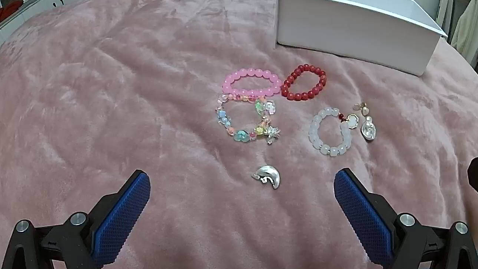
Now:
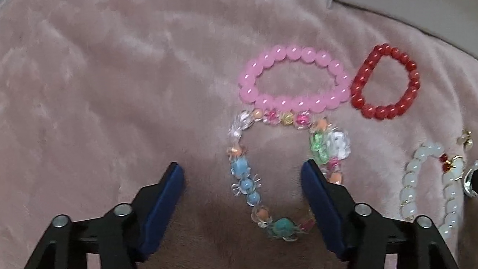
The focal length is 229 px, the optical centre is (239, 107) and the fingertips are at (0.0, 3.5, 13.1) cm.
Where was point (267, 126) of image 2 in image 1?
[235, 101]
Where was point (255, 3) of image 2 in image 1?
[232, 48]
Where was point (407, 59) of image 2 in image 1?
[319, 70]
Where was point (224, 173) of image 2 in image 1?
[213, 117]
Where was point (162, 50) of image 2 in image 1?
[182, 70]
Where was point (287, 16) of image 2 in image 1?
[249, 54]
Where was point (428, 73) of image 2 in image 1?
[333, 76]
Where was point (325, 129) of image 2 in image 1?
[263, 100]
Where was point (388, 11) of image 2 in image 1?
[313, 47]
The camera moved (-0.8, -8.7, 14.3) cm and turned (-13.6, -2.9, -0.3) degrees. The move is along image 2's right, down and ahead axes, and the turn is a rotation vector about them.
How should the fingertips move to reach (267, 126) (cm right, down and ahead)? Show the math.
Match in image 1: (235, 101)
Lens distortion: small
Without the rotation = (235, 101) rotated by (13.6, 2.9, 0.3) degrees = (247, 45)
Disparity in y = 45 - 126 = -81 px
Pixels from centre = 45 - 107 = -62 px
Depth = (focal length · move down - pixels from centre · move ahead) / disparity = (229 · (-8.7) - (-62) · 14.3) / (-81) = (-1992.3 - (-886.6)) / (-81) = -1105.7 / (-81) = 13.7 cm
Right of the camera = (x - centre x) · depth / focal length = (267 - 239) · 13.7 / 229 = 1.7 cm
Down from the camera = (y - centre y) · depth / focal length = (126 - 107) · 13.7 / 229 = 1.1 cm
Offset = (right, down, depth) - fingertips = (1.7, 1.1, 13.7) - (0.0, 3.5, 13.1) = (1.7, -2.4, 0.6) cm
Between the fingers? no
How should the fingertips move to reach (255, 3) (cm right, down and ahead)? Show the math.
Match in image 1: (232, 48)
Lens distortion: too large to triangulate
Depth ≈ 19.4 cm
Right of the camera ≈ 1.4 cm
Down from the camera ≈ -9.5 cm
Offset = (right, down, depth) - fingertips = (1.4, -9.5, 19.4) - (0.0, 3.5, 13.1) = (1.4, -13.0, 6.3) cm
Between the fingers? no
